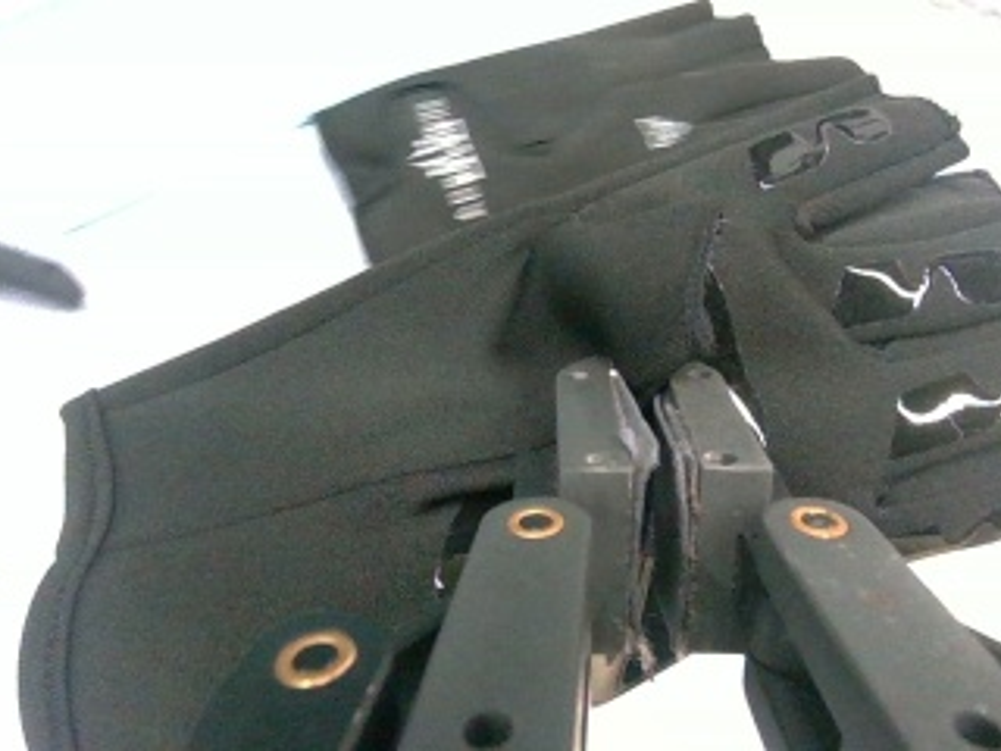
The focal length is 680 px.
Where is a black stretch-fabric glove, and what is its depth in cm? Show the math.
Position in the image: (489, 132)
Edges: (346, 185), (761, 44)
Apparent size = √((761 − 346)² + (185 − 44)²) = 438 px
Real size ≈ 17.6 cm
Distance = focal length × real size ÷ apparent size = 680 × 17.6 ÷ 438 = 27.3 cm
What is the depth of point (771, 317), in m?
0.13
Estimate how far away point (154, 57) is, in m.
0.29
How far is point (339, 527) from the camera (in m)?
0.12
